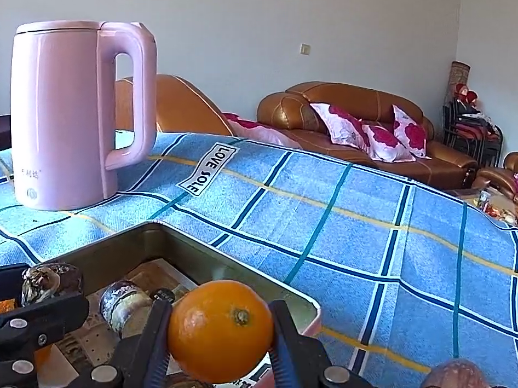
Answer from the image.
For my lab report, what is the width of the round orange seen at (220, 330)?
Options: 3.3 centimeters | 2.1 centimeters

3.3 centimeters

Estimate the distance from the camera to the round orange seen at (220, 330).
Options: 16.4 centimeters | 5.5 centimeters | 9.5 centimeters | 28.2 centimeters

9.5 centimeters

